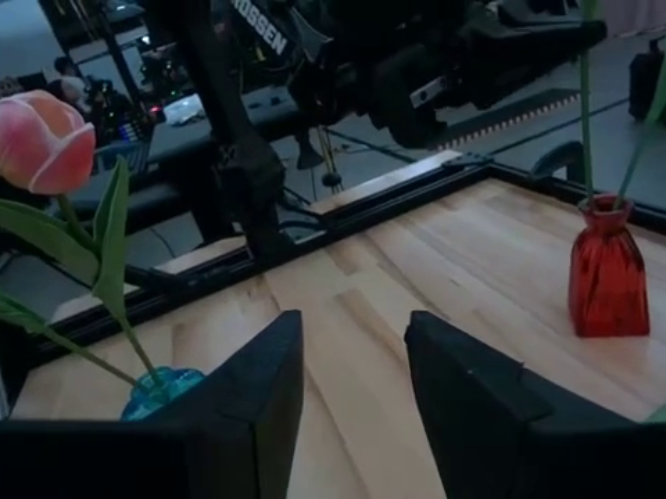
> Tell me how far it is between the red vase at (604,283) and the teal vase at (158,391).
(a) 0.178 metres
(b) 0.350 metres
(b)
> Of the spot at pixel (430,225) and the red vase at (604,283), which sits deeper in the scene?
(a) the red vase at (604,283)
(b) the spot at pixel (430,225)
(b)
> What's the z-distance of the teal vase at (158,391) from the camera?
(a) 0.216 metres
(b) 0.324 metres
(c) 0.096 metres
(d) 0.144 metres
(b)
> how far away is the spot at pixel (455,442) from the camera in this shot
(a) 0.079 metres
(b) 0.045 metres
(a)
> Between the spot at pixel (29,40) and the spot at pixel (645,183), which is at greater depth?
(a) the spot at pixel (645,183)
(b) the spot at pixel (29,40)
(b)
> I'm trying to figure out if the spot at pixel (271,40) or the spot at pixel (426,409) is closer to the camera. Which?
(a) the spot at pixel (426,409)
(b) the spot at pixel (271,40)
(a)
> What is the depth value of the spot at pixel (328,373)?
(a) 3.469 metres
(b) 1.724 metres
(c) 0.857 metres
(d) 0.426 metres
(d)
